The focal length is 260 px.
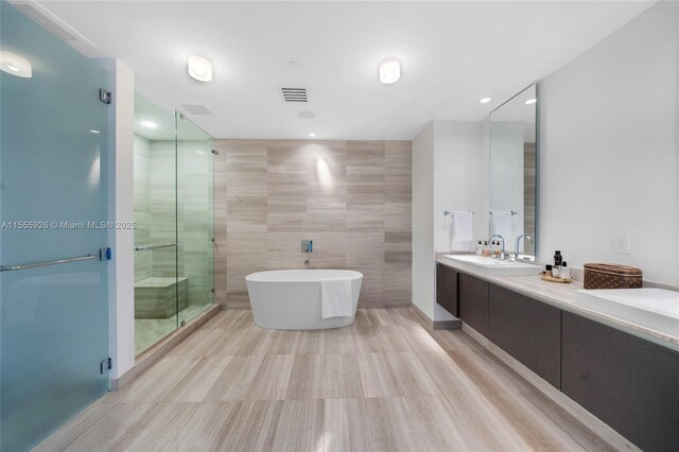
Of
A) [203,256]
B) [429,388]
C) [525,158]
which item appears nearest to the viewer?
[429,388]

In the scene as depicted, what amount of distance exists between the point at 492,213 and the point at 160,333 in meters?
3.72

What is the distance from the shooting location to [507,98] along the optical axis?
2562 millimetres

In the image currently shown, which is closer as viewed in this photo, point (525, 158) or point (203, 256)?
point (525, 158)

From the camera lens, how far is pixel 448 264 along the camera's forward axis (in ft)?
9.26

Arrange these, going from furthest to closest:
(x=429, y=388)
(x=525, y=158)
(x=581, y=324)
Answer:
(x=525, y=158) > (x=429, y=388) > (x=581, y=324)

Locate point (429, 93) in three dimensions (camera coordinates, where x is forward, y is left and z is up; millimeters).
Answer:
(2430, -844, 1243)

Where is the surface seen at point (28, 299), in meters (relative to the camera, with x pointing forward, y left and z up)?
(1.42, 1.71, -0.41)

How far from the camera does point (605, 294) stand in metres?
1.35

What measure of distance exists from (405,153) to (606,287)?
2769 mm

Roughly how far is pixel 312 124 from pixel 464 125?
1829mm

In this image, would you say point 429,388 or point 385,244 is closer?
point 429,388

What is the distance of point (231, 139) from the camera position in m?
3.74

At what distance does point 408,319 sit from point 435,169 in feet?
6.34

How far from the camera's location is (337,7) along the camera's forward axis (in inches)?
58.2

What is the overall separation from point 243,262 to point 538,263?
3.48 metres

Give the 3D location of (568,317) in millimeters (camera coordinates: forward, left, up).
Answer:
(1429, -1265, -508)

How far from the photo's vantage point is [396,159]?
3.82m

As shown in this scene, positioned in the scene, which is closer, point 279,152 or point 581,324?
point 581,324

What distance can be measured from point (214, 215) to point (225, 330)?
1601 millimetres

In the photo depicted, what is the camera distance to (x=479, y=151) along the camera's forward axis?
3.09 m

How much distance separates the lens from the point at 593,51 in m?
1.82

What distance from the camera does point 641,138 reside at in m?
1.56
